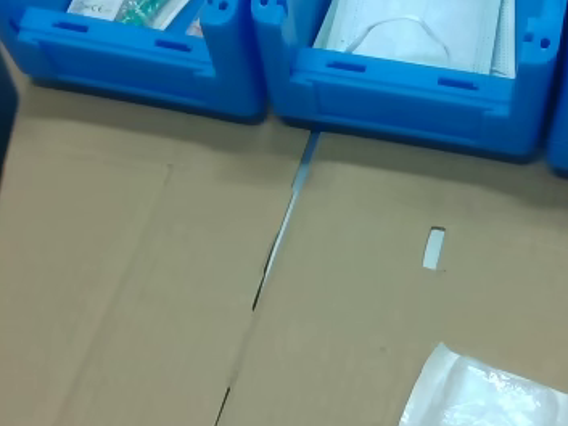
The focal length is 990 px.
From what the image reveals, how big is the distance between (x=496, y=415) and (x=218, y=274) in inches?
6.60

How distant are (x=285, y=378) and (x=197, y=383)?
0.143 ft

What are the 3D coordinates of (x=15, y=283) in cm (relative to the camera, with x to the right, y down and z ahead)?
(-14.1, 3.7, 53.1)

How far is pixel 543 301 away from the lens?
19.76 inches

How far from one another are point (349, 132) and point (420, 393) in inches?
6.86

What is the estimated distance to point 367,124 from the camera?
55.2cm

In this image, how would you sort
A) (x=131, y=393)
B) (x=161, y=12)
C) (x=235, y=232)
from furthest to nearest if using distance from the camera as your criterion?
(x=161, y=12), (x=235, y=232), (x=131, y=393)

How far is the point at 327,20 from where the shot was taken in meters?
0.594

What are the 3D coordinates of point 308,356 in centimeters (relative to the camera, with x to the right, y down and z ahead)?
(1.2, 7.1, 49.3)

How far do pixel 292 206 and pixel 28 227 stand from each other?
0.145 m

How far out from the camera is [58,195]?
0.564m

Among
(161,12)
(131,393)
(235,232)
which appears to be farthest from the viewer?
(161,12)

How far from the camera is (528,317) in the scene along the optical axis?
19.56 inches

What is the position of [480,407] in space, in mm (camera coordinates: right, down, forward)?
(86, 86, 435)

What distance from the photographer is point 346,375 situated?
0.485 metres

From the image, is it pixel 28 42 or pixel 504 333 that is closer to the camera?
pixel 504 333

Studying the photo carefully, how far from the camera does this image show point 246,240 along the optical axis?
1.763 feet

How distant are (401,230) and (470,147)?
6.2 cm

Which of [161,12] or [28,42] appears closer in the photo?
[28,42]

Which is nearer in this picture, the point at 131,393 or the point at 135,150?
the point at 131,393

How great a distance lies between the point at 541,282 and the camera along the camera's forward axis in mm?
509

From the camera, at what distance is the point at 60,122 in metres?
0.596

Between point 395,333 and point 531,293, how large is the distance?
74 mm
